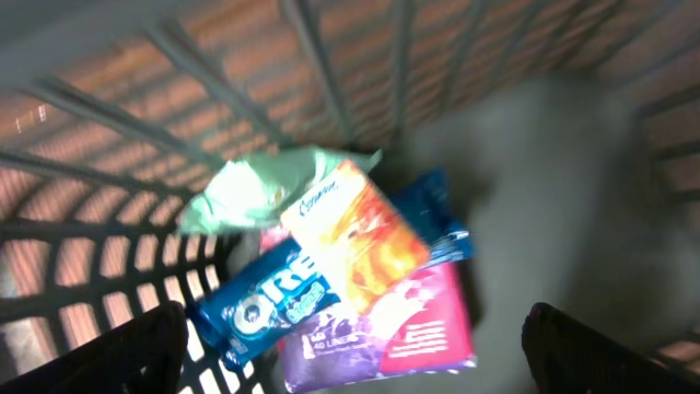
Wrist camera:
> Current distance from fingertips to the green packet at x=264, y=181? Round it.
4 inches
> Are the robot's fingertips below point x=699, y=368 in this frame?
no
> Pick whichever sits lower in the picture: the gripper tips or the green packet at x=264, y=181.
the gripper tips
